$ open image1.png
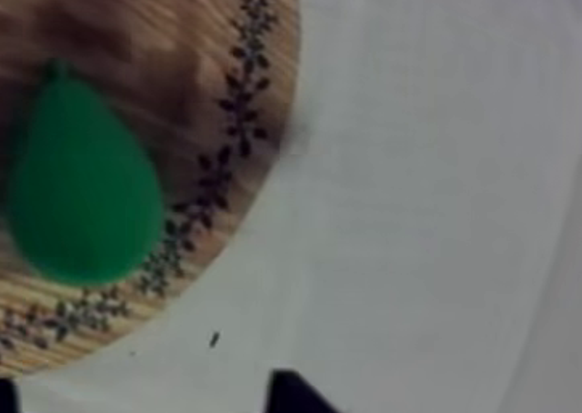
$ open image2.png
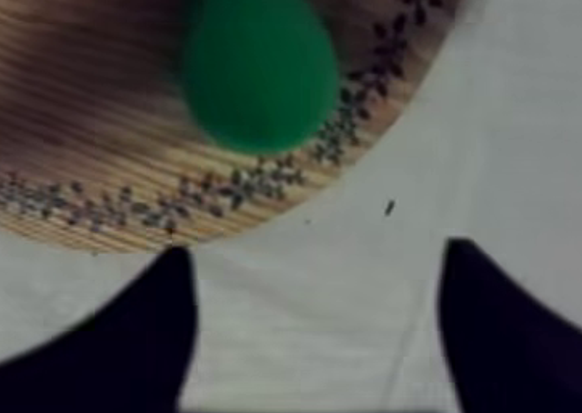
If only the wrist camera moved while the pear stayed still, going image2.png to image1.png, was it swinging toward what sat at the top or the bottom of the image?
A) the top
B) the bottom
A
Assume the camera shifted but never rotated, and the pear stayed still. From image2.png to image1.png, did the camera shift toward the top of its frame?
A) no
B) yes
B
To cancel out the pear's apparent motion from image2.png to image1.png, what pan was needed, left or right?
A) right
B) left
B
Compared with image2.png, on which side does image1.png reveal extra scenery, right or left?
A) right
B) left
A
